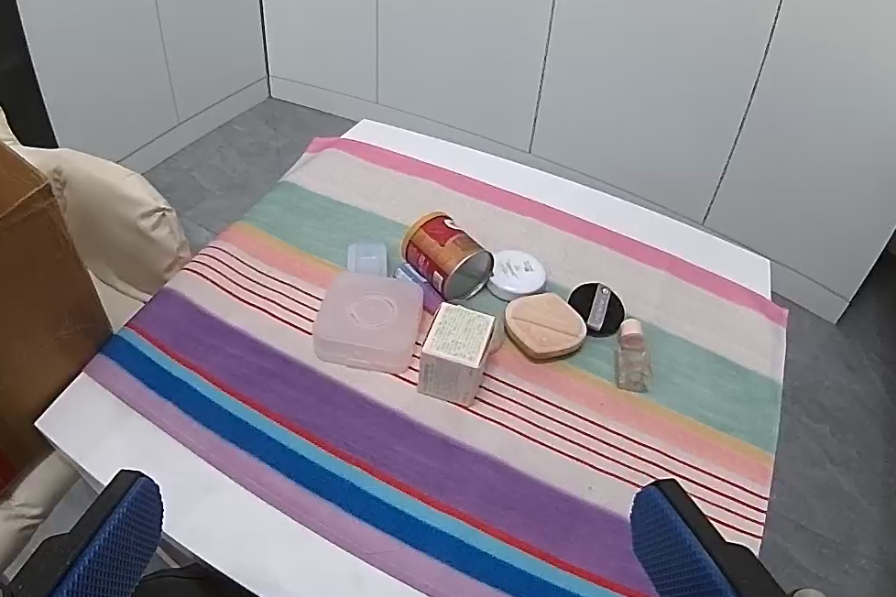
To drag the black round compact at column 597, row 309 toward the centre of the photo, which way should it be pulled, left or right? Return JSON. Answer: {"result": "left"}
The black round compact at column 597, row 309 would vanish from the frame earliest under a pan in which direction, left or right? Return JSON. Answer: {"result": "left"}
If the robot grabbed at the view's centre and missed the little bottle at column 631, row 356, on which side of the little bottle at column 631, row 356 did that attempt land, left or right? Return JSON. Answer: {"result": "left"}
